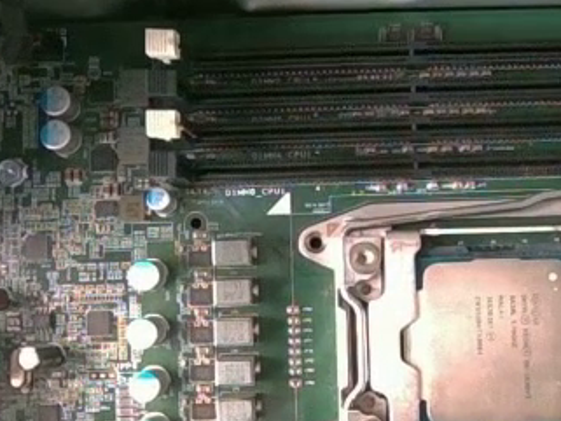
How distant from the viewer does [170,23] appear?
0.197 metres

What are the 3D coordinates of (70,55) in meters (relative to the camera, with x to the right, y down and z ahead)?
(-0.057, -0.042, 0.200)

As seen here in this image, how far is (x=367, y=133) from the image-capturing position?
0.185m

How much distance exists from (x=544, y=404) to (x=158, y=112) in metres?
0.121

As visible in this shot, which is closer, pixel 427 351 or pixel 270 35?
pixel 427 351

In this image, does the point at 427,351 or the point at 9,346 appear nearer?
the point at 427,351

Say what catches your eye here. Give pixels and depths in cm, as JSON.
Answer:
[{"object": "silver cpu cover", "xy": [373, 325], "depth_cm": 17.7}]

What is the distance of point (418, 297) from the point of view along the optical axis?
175 mm

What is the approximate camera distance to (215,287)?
7.15 inches

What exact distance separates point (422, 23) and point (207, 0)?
5.9cm

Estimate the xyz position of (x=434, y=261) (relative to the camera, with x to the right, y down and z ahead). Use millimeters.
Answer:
(40, 13, 177)

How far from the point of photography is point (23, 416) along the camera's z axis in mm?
192

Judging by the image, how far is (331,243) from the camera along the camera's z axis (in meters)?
0.184

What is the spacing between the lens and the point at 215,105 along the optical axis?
19.1cm

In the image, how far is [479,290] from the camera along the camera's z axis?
172 mm

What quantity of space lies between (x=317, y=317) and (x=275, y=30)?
79 mm

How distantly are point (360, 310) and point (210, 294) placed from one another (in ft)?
0.132
